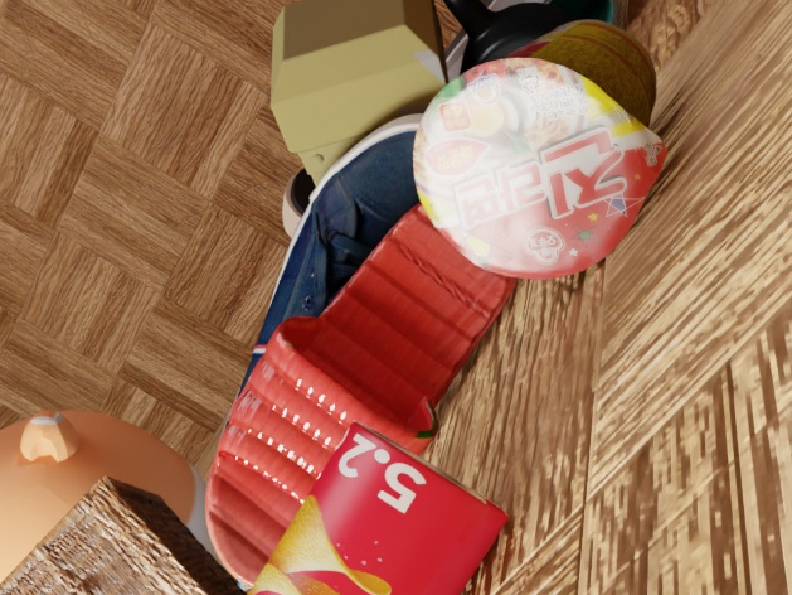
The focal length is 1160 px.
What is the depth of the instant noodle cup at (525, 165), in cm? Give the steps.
Edges: (564, 25), (564, 276)
True size parallel to the image plane ≈ 11.6 cm
Size in pixels = 276 - 25 = 251 px
Distance = focal length * true size / size in pixels = 1160 * 11.6 / 251 = 53.6 cm
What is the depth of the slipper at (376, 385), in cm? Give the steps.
Edges: (209, 538), (510, 278)
True size parallel to the image plane ≈ 21.6 cm
Size in pixels = sqrt((510 - 209)^2 + (538 - 278)^2) = 398 px
Distance = focal length * true size / size in pixels = 1160 * 21.6 / 398 = 63.0 cm
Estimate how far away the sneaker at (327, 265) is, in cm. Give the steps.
Edges: (419, 114), (244, 388)
True size parallel to the image plane ≈ 19.5 cm
Size in pixels = sqrt((419 - 244)^2 + (388 - 114)^2) = 325 px
Distance = focal length * true size / size in pixels = 1160 * 19.5 / 325 = 69.6 cm
